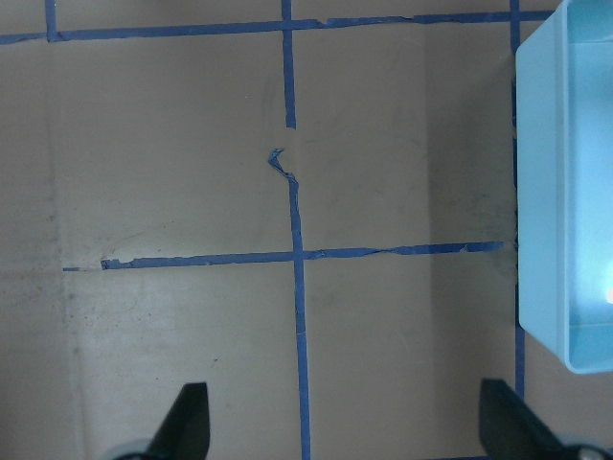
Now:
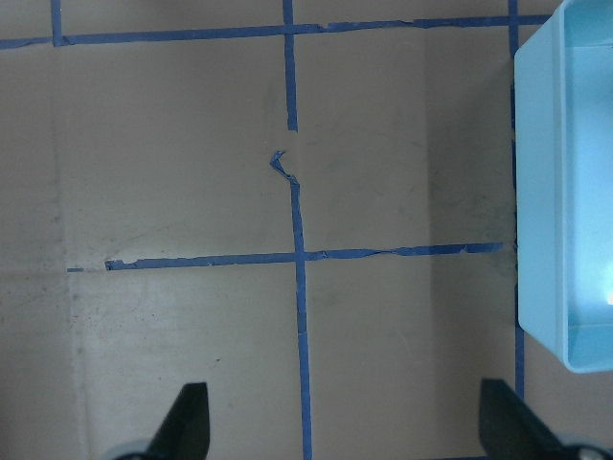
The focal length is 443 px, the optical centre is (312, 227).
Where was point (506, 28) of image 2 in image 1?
[507, 24]
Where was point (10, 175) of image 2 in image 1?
[4, 173]
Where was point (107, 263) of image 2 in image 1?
[103, 262]
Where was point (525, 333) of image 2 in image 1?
[525, 332]
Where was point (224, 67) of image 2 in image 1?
[221, 63]
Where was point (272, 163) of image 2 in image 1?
[270, 161]
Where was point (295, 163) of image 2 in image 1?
[293, 161]
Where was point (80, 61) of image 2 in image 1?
[75, 57]
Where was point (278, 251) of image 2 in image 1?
[276, 250]
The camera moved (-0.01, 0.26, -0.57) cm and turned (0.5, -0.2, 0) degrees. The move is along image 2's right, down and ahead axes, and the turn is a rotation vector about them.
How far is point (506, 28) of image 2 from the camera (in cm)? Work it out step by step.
Same point in image 1: (507, 24)
Lens distortion: small
Corrected for the turn = (507, 24) rotated by (-0.5, 0.2, 0) degrees = (508, 28)
Disparity in x = 508 - 506 = 2 px, too small to triangulate
Depth ≈ 46.6 cm
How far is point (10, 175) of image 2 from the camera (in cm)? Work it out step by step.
Same point in image 1: (4, 173)
Lens distortion: small
Corrected for the turn = (4, 173) rotated by (-0.5, 0.2, 0) degrees = (7, 177)
Disparity in x = 7 - 10 = -3 px, too small to triangulate
Depth ≈ 47.3 cm
